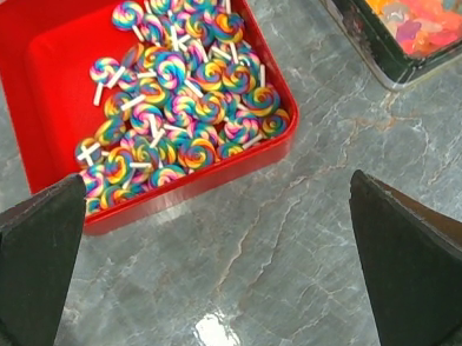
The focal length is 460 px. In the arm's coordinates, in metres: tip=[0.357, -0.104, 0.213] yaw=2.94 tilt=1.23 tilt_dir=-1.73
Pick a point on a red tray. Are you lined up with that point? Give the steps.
Red tray: at (38, 57)
Spot straight below the gripper: (255, 245)
Error right in the image ≈ -0.180 m
Error up in the image ≈ 0.158 m
Image right, in the arm's axes = (cos(yaw), sin(yaw)) = (cos(2.94), sin(2.94)) = (-0.980, 0.200)
Image up, in the arm's axes = (-sin(yaw), cos(yaw)) = (-0.200, -0.980)
Move = error right × image right + error up × image up = -0.180 × (-0.980, 0.200) + 0.158 × (-0.200, -0.980) = (0.145, -0.191) m
New position = tip + move = (0.357, -0.104) + (0.145, -0.191) = (0.502, -0.295) m
Length of the move = √(0.145² + (-0.191)²) = 0.240 m
Lined up (within 0.02 m)? 0.240 ≥ 0.02, so no
